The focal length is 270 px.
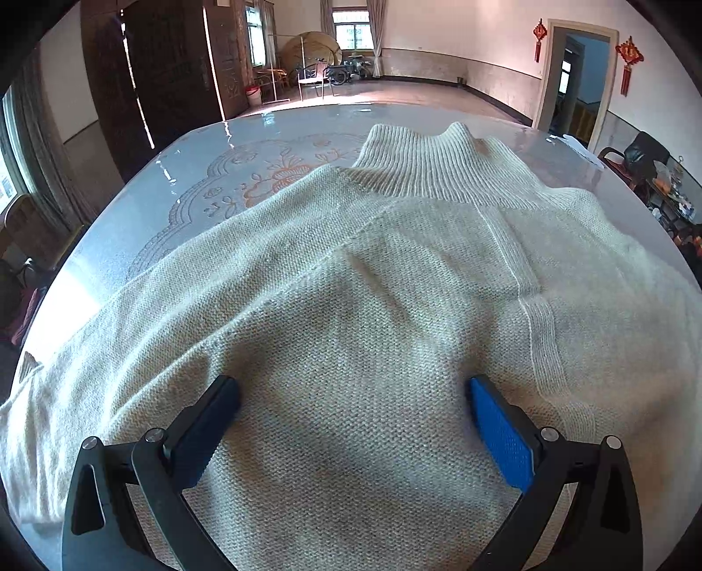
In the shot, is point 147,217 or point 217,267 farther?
point 147,217

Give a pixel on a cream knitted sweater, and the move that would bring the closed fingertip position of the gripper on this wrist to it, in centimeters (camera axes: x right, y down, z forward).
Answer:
(351, 285), offset (0.1, -4.1, 0.1)

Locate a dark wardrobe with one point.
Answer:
(166, 74)

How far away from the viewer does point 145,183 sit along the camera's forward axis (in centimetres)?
23.8

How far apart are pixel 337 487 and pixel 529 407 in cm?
9.2

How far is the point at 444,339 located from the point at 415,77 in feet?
22.382

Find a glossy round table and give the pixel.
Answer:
(211, 166)

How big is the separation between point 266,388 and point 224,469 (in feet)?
0.136

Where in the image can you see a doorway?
(575, 78)

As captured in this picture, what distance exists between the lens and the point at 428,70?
435.4cm

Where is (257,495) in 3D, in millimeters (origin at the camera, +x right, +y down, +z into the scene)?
(-36, 76, 82)

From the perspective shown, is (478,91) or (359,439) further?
(478,91)

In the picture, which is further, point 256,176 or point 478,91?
point 478,91

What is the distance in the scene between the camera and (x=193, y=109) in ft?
6.546

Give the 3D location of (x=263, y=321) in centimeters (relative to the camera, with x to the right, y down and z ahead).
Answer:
(-4.1, 1.1, 12.5)

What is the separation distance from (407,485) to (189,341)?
12.1 centimetres

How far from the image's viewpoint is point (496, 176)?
0.202 m

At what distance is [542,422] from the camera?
91mm

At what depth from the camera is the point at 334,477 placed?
90mm

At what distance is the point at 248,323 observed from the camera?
4.86 inches

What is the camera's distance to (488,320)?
0.395 feet
